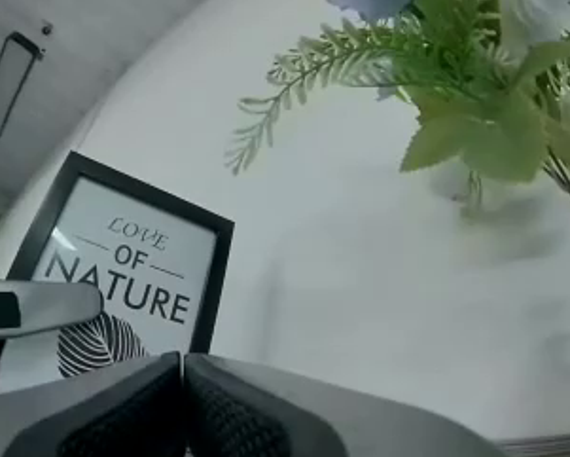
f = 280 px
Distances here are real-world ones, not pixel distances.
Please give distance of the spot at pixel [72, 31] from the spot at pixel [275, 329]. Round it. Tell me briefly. They're about 201 cm apart.
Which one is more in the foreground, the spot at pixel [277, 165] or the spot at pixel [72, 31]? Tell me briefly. That would be the spot at pixel [277, 165].
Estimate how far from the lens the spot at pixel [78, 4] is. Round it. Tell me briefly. Maybe 105 cm.
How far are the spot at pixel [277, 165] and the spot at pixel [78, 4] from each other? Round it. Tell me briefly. That's roughly 177 cm.
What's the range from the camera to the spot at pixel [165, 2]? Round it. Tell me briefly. That's 116 cm.
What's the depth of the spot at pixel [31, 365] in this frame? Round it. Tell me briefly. Around 11 cm.
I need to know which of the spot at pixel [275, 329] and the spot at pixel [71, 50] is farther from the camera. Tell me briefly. That's the spot at pixel [71, 50].
